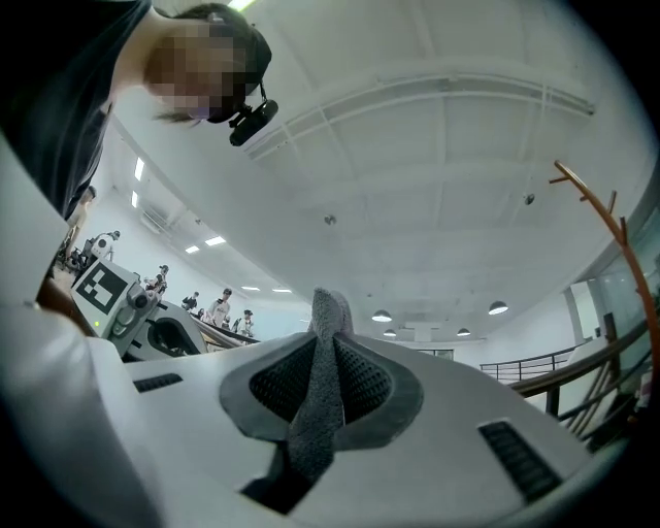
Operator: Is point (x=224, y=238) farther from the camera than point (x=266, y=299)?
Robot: Nope.
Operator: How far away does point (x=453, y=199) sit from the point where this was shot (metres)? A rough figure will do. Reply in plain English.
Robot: The depth of point (x=453, y=199) is 2.3m.
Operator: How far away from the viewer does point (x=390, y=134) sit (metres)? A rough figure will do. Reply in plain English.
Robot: The distance between the camera and point (x=390, y=134) comes out to 1.8m.
